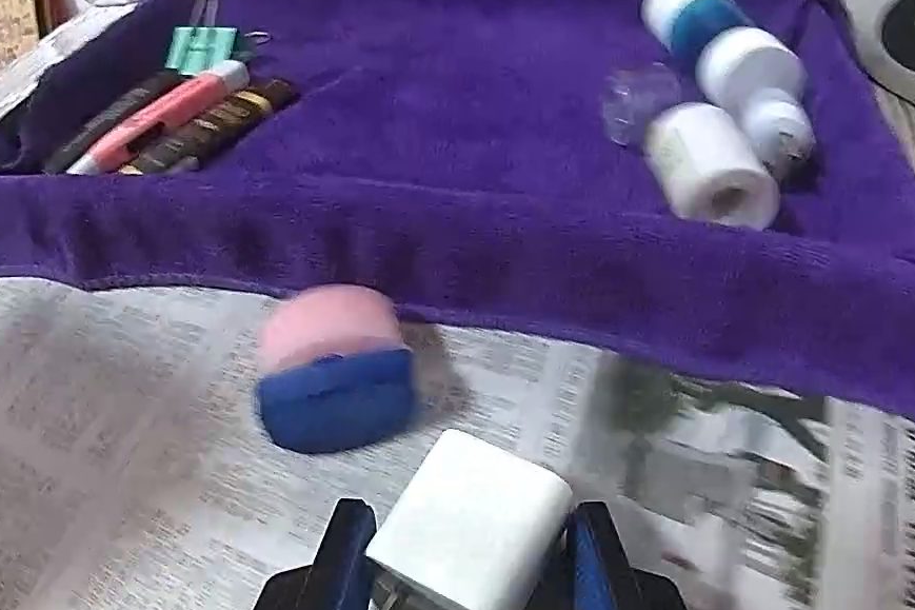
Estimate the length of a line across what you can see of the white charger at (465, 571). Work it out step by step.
Physical size ≈ 2.8 cm
Opposite edges: (378, 526), (526, 603)
Size in the image = √((526 - 378)² + (603 - 526)²) = 167 px
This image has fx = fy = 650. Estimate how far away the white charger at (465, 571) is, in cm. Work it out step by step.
Depth = focal length × physical size / size in the image = 650 × 2.8 / 167 = 10.9 cm
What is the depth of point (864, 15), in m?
0.22
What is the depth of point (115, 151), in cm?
21.6
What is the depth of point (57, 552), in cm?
12.7
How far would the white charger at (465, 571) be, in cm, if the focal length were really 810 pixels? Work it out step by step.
Depth = focal length × physical size / size in the image = 810 × 2.8 / 167 = 13.6 cm
